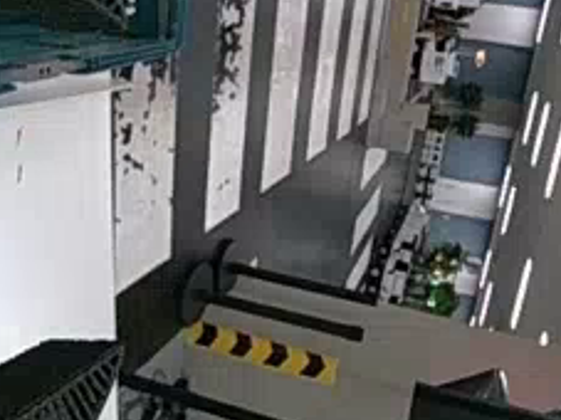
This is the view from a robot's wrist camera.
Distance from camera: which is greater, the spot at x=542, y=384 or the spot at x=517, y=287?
The spot at x=517, y=287
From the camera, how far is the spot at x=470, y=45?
13.00 metres
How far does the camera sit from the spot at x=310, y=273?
5.14 metres
